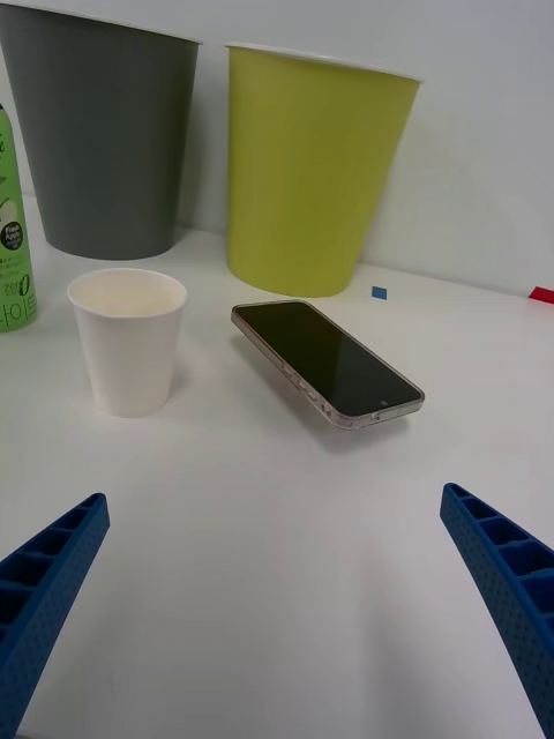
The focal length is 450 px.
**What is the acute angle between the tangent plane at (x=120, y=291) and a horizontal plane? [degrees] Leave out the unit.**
78

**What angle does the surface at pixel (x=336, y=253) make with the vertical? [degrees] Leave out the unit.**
4

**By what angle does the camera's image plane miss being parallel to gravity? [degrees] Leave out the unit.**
32

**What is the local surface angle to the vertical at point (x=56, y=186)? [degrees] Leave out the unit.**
6

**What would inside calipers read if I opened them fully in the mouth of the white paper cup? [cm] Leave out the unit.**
6.5

